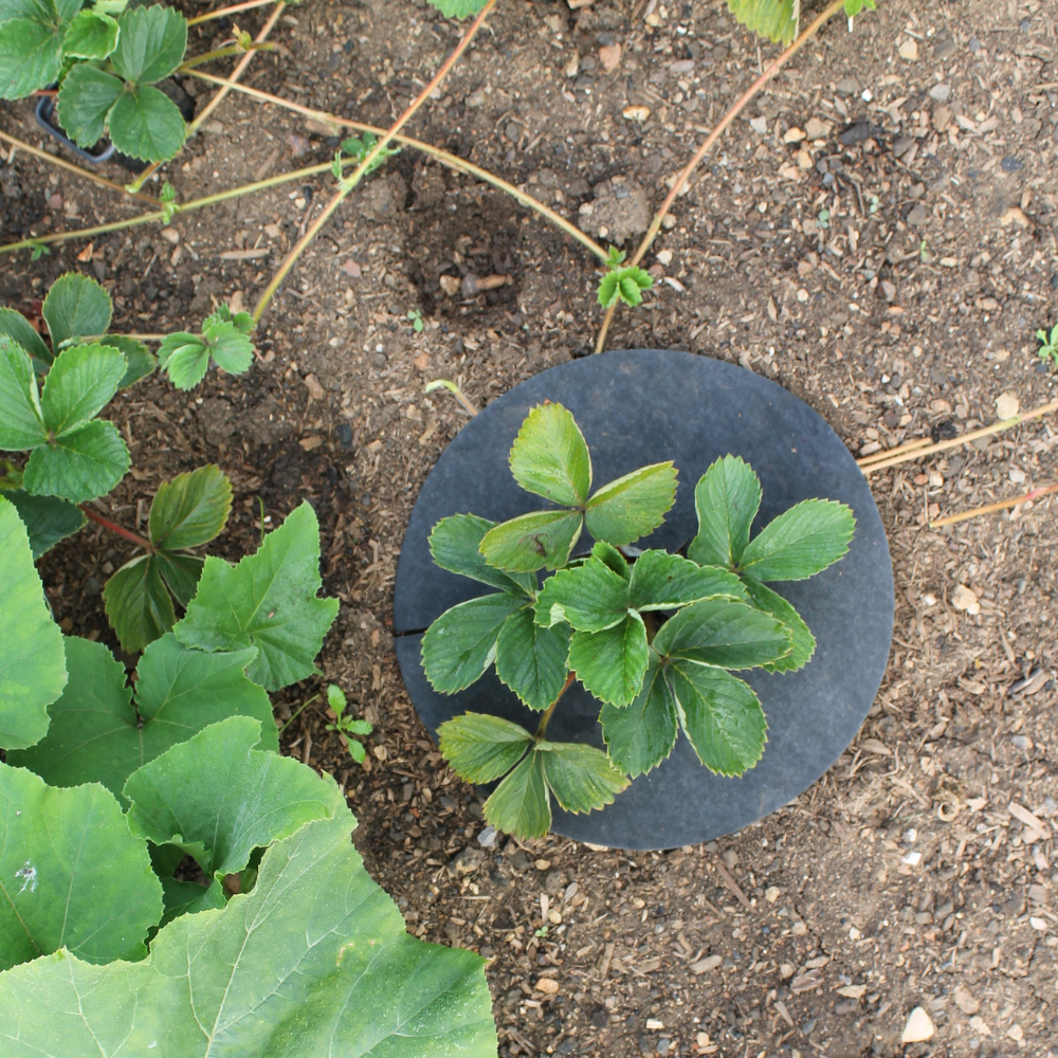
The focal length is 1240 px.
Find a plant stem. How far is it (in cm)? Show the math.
Position in the image: (422, 149)
Edges: (190, 73), (606, 254)
Apparent size = √((606 - 190)² + (254 - 73)²) = 454 px
Actual size ≈ 29.9 cm
Distance from the camera = focal length · actual size / apparent size = 1240 · 29.9 / 454 = 81.7 cm
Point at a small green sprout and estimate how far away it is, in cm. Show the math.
Position in the image: (347, 723)
Edges: (328, 683), (363, 762)
Apparent size = √((363 - 328)² + (762 - 683)²) = 86 px
Actual size ≈ 5.5 cm
Distance from the camera = focal length · actual size / apparent size = 1240 · 5.5 / 86 = 79.3 cm
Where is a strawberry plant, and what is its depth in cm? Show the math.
Position in the image: (619, 622)
Edges: (441, 740), (832, 502)
Apparent size = √((832 - 441)² + (740 - 502)²) = 458 px
Actual size ≈ 24.0 cm
Distance from the camera = focal length · actual size / apparent size = 1240 · 24.0 / 458 = 65.0 cm
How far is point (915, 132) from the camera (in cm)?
83.3
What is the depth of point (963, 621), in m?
0.83
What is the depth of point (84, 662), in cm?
66.9
